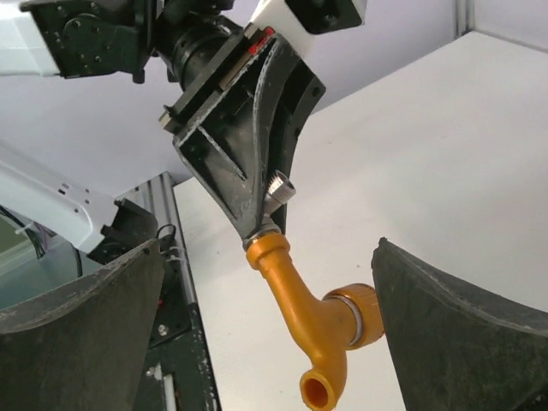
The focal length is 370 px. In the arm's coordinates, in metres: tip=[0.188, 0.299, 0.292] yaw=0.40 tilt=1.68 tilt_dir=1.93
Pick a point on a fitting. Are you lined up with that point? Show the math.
Fitting: pixel (333, 323)
Where the gripper would land if lowered straight down: (313, 322)
Offset right in the image ≈ 0.009 m
Offset up in the image ≈ 0.003 m
Image right, in the arm's axes = (cos(yaw), sin(yaw)) = (cos(0.40), sin(0.40)) = (0.921, 0.389)
Image up, in the arm's axes = (-sin(yaw), cos(yaw)) = (-0.389, 0.921)
Move = offset right × image right + offset up × image up = 0.009 × (0.921, 0.389) + 0.003 × (-0.389, 0.921) = (0.007, 0.006) m
Target = tip + move = (0.188, 0.299) + (0.007, 0.006) = (0.195, 0.305) m
Distance to move = √(0.007² + 0.006²) = 0.009 m
Lined up (within 0.02 m)? 0.009 < 0.02, so yes
